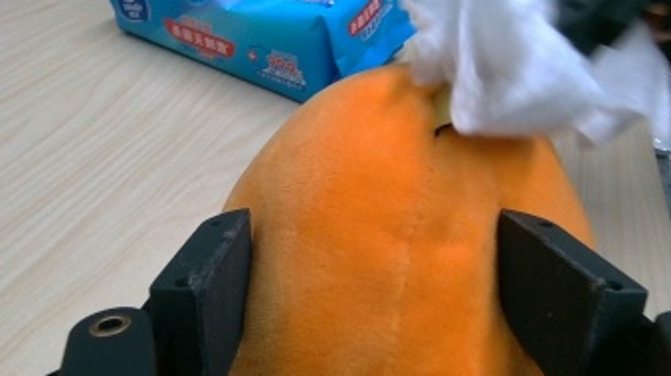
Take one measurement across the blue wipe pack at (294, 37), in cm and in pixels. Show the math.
Real size ~ 19.4 cm
Endpoints: (145, 37), (406, 37)
Size in the image = 406 - 145 = 261 px
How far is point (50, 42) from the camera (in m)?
0.318
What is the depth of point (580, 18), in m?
0.092
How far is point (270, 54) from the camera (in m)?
0.271
